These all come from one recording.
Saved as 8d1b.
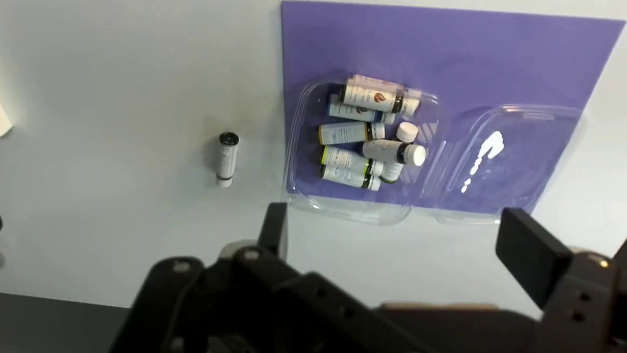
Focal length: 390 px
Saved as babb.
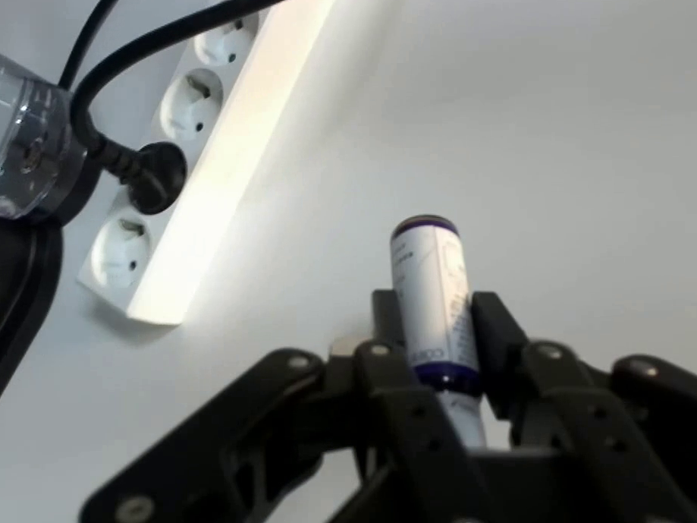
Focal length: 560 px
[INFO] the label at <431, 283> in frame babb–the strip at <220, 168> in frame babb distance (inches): 6
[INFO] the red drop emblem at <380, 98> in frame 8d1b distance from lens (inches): 15
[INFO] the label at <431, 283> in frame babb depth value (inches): 6
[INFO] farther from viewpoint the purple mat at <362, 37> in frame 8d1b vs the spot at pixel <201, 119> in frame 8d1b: spot at pixel <201, 119> in frame 8d1b
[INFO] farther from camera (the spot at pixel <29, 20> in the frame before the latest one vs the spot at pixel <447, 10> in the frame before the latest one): spot at pixel <29, 20> in the frame before the latest one
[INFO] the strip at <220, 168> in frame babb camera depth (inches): 11
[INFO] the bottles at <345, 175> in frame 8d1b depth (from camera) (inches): 19
